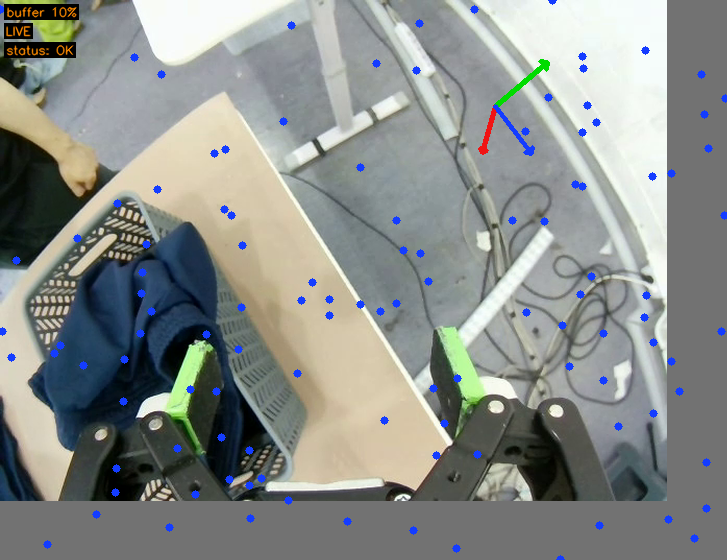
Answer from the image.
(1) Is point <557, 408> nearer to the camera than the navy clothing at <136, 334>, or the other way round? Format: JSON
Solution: {"estimate": "point <557, 408>"}
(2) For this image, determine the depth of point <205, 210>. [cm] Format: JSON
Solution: {"estimate_cm": 43.8}
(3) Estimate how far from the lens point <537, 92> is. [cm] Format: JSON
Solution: {"estimate_cm": 122.4}
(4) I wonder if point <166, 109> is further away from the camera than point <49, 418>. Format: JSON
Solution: {"estimate": true}
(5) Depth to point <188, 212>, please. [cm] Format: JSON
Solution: {"estimate_cm": 44.1}
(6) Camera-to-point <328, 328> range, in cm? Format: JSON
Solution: {"estimate_cm": 41.3}
